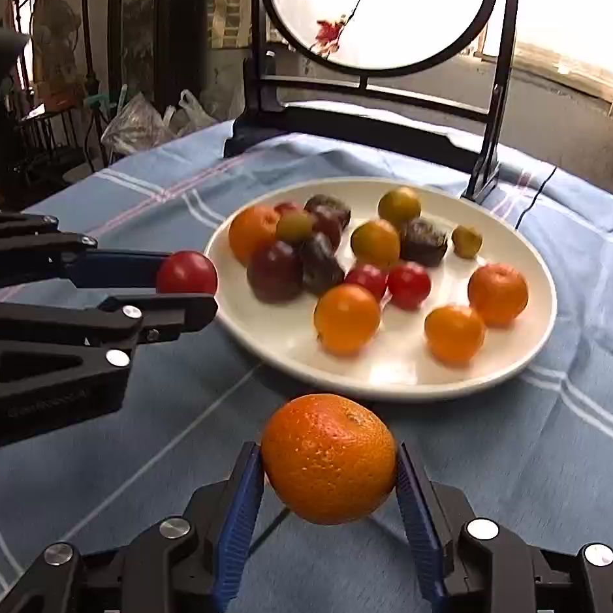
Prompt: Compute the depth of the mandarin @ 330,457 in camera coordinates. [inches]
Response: Around 4.3 in.

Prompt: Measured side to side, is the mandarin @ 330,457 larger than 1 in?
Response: Yes

